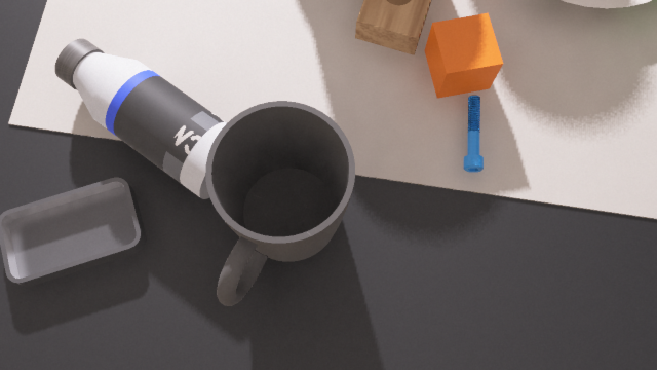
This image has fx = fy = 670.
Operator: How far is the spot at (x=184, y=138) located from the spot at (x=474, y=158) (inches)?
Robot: 7.0
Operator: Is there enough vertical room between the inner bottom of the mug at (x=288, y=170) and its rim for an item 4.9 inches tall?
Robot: No
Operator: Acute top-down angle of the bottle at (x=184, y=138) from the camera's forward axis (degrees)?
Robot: 55
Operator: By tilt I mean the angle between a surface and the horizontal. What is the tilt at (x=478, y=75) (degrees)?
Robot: 90
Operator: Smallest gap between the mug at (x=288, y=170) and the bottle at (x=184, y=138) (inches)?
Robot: 0.3
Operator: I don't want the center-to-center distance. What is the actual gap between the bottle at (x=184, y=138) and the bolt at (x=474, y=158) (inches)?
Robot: 5.3
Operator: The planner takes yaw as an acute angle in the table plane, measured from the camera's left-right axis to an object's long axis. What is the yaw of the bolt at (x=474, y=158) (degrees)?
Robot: 86
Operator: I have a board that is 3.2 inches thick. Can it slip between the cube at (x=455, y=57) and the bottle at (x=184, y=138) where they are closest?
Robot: Yes
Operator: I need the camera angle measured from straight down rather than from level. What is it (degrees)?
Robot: 17
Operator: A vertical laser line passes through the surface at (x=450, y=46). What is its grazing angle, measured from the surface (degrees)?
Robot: 90
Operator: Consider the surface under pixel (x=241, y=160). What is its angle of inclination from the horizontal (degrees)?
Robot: 85
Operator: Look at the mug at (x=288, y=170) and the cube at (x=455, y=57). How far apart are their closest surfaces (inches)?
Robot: 3.5
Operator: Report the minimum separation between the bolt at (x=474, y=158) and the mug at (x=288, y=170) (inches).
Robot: 3.2
